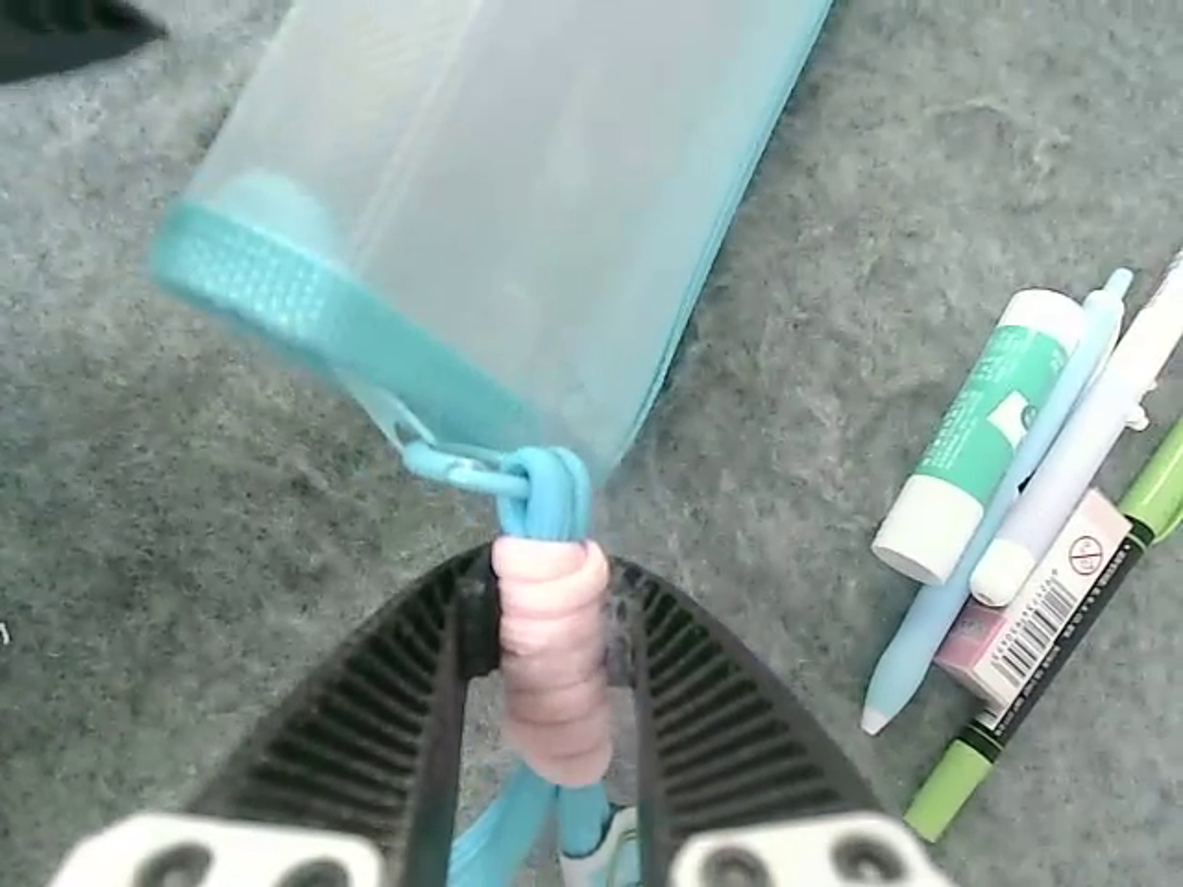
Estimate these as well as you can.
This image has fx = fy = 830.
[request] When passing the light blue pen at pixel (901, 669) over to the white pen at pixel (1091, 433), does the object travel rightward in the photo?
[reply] Yes
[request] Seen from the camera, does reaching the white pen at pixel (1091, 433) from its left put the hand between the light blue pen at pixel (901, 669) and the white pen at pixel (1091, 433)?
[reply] Yes
